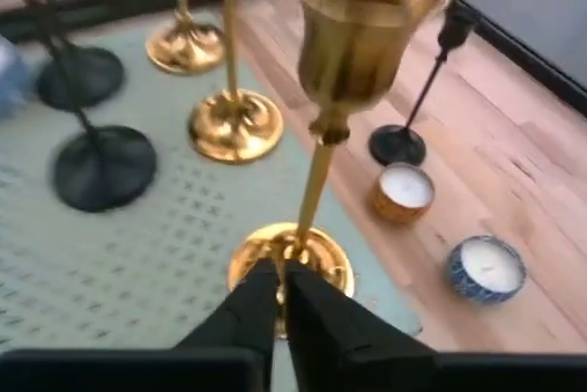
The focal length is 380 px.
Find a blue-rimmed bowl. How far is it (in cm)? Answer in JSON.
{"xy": [487, 295], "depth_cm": 33.1}
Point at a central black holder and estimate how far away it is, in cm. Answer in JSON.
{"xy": [94, 65], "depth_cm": 28.6}
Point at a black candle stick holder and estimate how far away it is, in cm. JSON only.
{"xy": [396, 142], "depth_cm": 44.2}
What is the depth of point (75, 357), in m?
0.04
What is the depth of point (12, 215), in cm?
22.5
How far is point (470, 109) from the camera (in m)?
0.50
